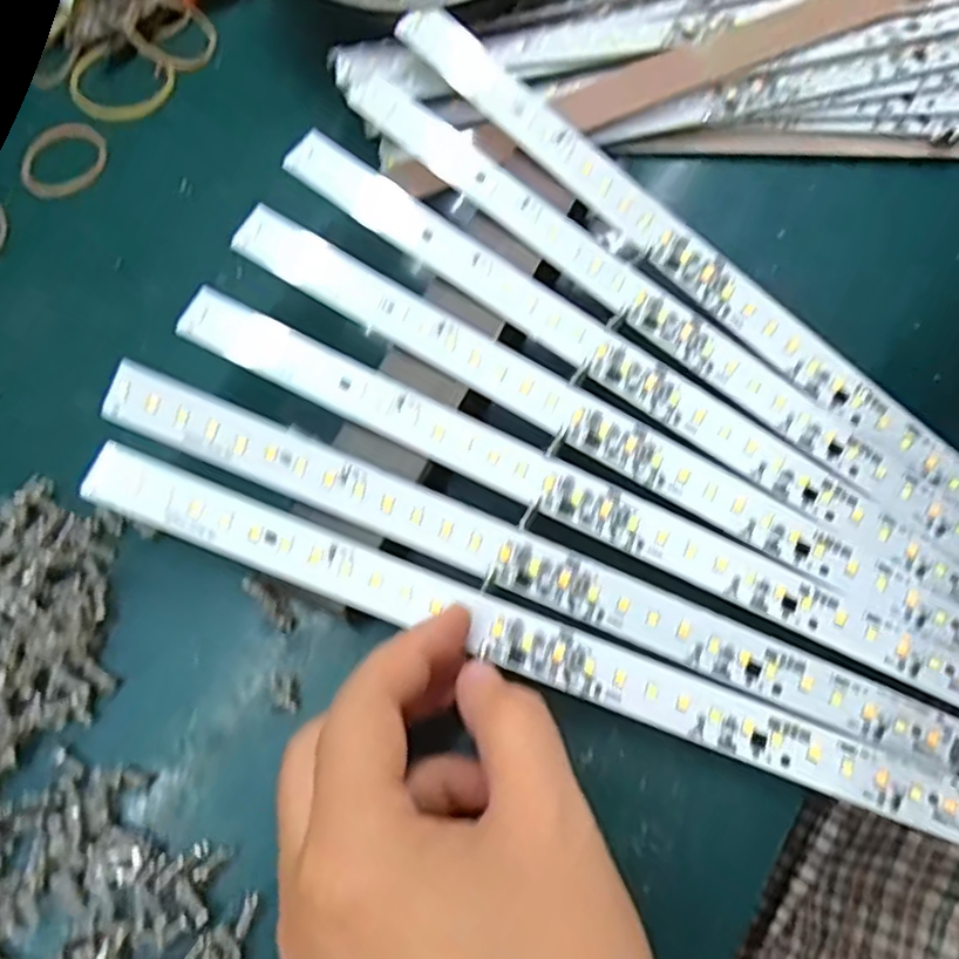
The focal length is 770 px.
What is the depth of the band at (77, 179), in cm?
32.3
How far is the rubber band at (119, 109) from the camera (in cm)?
33.6
